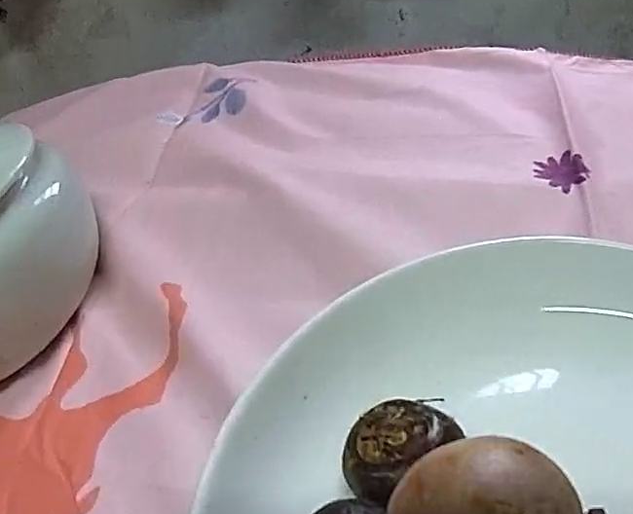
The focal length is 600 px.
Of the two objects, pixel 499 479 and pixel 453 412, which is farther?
pixel 453 412

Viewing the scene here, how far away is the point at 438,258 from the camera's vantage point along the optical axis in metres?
0.23

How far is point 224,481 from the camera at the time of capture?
17.5 centimetres

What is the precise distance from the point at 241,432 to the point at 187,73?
325mm

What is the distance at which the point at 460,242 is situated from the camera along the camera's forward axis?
270 mm

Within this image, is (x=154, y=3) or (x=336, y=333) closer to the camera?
(x=336, y=333)

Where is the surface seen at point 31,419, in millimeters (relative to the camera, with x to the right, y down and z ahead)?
(-131, 63, 240)

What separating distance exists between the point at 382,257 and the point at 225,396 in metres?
0.09

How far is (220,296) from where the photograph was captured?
26.7 centimetres

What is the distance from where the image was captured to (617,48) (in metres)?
0.80

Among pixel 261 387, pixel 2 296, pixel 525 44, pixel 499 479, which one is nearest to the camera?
pixel 499 479

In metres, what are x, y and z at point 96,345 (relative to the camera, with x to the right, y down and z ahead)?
(-0.104, 0.036, 0.264)

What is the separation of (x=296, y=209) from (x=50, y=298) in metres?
0.13

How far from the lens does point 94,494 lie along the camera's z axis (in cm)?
20.7

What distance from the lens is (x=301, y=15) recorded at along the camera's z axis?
0.84 meters

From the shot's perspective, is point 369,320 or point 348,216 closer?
point 369,320

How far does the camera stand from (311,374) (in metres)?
0.20

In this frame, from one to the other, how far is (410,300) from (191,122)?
22.9 cm

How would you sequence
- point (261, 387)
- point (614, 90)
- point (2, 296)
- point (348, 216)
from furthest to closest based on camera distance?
point (614, 90) > point (348, 216) > point (2, 296) > point (261, 387)

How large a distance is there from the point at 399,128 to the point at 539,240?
143 millimetres

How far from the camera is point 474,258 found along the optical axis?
23.0 centimetres

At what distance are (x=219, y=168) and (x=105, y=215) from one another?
70 mm

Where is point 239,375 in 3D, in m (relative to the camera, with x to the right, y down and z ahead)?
(-0.032, 0.045, 0.234)
